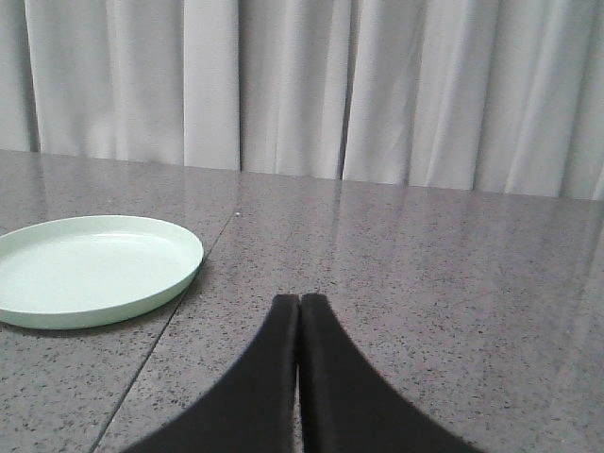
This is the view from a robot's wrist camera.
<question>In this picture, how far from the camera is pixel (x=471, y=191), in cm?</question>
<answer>77 cm</answer>
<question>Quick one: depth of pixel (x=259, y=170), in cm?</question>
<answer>78 cm</answer>
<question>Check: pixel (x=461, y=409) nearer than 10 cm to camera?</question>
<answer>No</answer>
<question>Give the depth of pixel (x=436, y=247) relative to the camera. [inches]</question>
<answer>20 in</answer>
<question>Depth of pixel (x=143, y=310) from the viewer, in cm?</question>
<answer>34 cm</answer>
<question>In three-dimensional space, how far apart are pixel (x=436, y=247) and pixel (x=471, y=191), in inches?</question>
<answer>12 in</answer>
